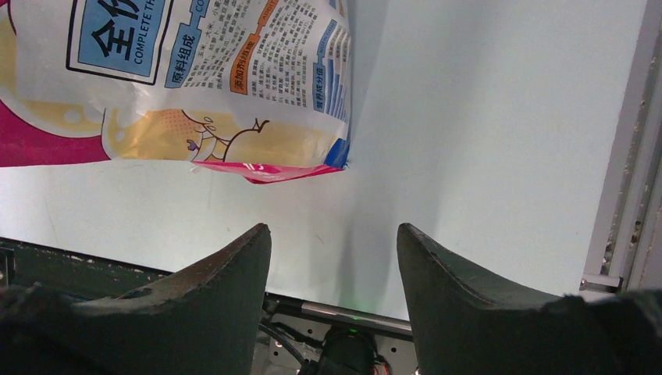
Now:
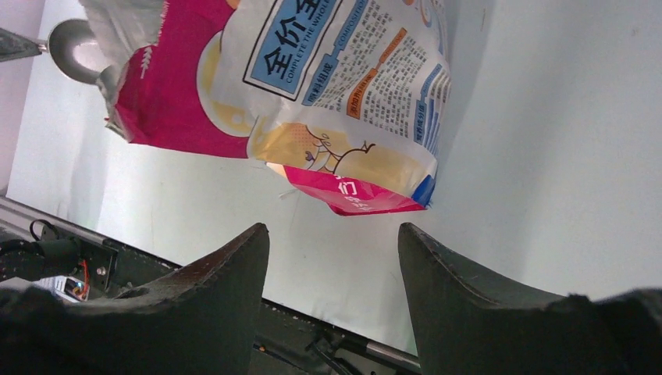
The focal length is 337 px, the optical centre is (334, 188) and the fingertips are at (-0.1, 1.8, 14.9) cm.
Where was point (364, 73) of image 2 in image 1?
[243, 41]
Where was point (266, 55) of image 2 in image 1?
[94, 32]
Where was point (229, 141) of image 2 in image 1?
[70, 144]
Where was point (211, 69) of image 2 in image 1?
[8, 58]
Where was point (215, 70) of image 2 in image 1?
[14, 59]
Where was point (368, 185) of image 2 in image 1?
[268, 165]
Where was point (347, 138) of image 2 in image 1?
[234, 119]
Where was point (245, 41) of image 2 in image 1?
[53, 16]
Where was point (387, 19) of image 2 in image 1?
out of view
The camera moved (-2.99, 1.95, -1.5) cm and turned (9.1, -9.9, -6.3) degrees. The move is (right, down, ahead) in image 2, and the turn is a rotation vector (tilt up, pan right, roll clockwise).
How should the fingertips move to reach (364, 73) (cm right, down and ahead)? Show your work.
Same point in image 1: (243, 41)
Lens distortion: small
Without the rotation = (243, 41) rotated by (-9.1, 9.9, 6.3) degrees = (319, 99)
Disparity in x = 319 − 364 = -45 px
Pixels from centre = 319 − 334 = -15 px
Depth = (focal length × move right − pixels from centre × move ahead) / disparity = (337 × (-2.99) − (-15) × (-1.5)) / (-45) = (-1007.63 − 22.5) / (-45) = -1030.13 / (-45) = 22.9 cm
Right of the camera = (x − centre x) × depth / focal length = (364 − 334) × 22.9 / 337 = 2.0 cm
Down from the camera = (y − centre y) × depth / focal length = (73 − 188) × 22.9 / 337 = -7.8 cm
Offset = (right, down, depth) − fingertips = (2.0, -7.8, 22.9) − (-0.1, 1.8, 14.9) = (2.1, -9.6, 8.0) cm
Between the fingers? no
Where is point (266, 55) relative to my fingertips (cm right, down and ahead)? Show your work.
Same point in image 1: (94, 32)
Lens distortion: small
Without the rotation = (94, 32) rotated by (-9.1, 9.9, 6.3) degrees = (196, 85)
Disparity in x = 196 − 266 = -70 px
Pixels from centre = 196 − 334 = -138 px
Depth = (focal length × move right − pixels from centre × move ahead) / disparity = (337 × (-2.99) − (-138) × (-1.5)) / (-70) = (-1007.63 − 207) / (-70) = -1214.63 / (-70) = 17.4 cm
Right of the camera = (x − centre x) × depth / focal length = (266 − 334) × 17.4 / 337 = -3.5 cm
Down from the camera = (y − centre y) × depth / focal length = (55 − 188) × 17.4 / 337 = -6.9 cm
Offset = (right, down, depth) − fingertips = (-3.5, -6.9, 17.4) − (-0.1, 1.8, 14.9) = (-3.4, -8.7, 2.5) cm
Between the fingers? no
